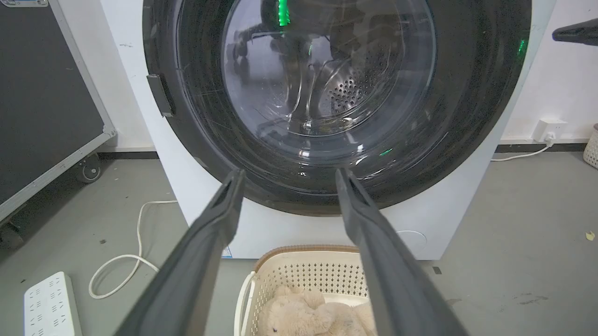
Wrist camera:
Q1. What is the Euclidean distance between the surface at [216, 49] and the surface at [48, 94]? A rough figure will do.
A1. The distance is about 87 centimeters.

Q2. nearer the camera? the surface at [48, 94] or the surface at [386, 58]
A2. The surface at [386, 58] is closer.

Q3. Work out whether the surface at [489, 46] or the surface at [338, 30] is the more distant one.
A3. I'd go with the surface at [338, 30].

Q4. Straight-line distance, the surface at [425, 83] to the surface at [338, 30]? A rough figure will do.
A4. Best guess: 15 centimeters.

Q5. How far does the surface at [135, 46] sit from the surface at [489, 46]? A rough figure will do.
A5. About 47 centimeters.

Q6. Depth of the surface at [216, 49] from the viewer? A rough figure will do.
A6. Depth: 32 centimeters.

